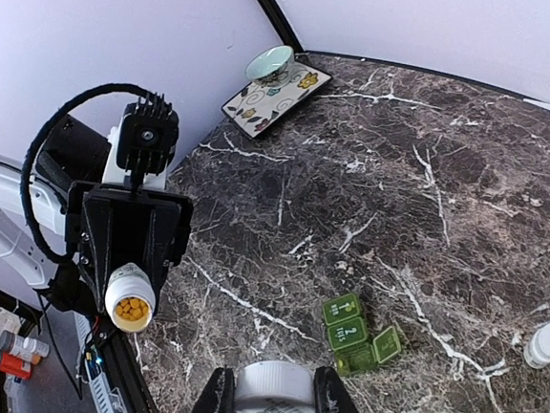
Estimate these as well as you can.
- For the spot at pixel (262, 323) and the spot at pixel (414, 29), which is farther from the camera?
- The spot at pixel (414, 29) sits farther back.
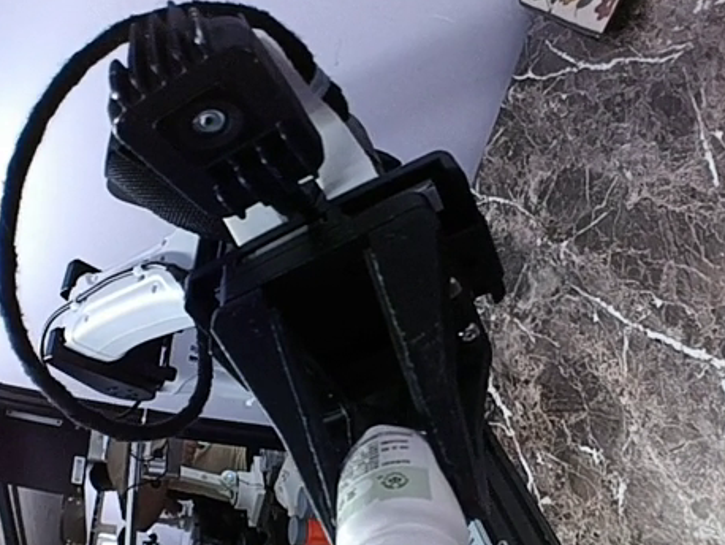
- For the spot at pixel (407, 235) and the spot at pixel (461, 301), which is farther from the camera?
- The spot at pixel (461, 301) sits farther back.
